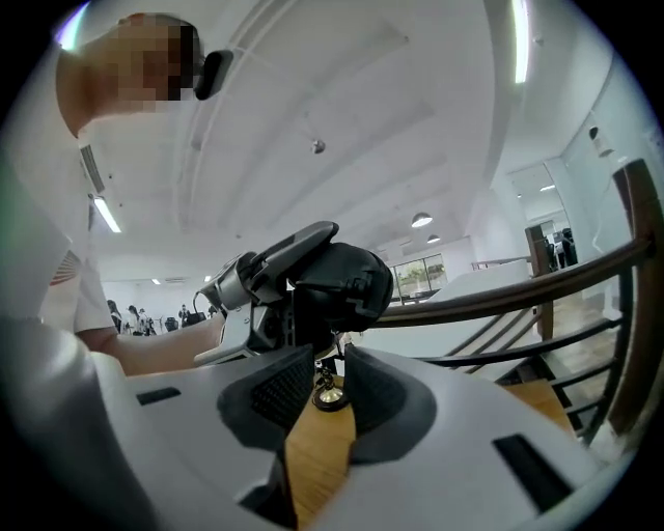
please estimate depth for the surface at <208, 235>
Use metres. Somewhere near 3.940 metres.
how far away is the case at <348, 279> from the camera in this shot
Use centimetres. Depth: 13.8 centimetres.
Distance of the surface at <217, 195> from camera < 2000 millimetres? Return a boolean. False
